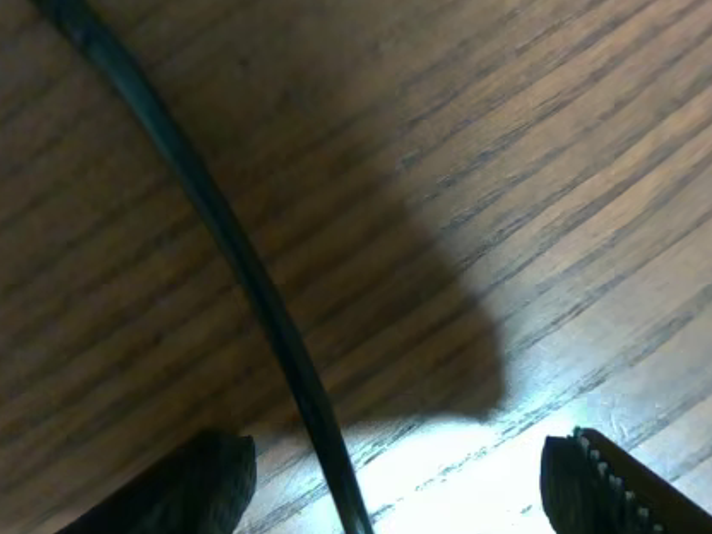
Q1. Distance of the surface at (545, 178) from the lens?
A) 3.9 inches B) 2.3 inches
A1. A

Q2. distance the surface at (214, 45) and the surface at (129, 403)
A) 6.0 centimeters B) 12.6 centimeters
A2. A

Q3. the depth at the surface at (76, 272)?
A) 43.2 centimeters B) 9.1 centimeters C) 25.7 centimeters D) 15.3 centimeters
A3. B

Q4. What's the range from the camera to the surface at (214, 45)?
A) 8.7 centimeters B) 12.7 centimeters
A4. A

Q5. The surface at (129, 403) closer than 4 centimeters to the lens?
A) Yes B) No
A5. B

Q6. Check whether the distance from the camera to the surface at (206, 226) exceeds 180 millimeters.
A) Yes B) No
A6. B

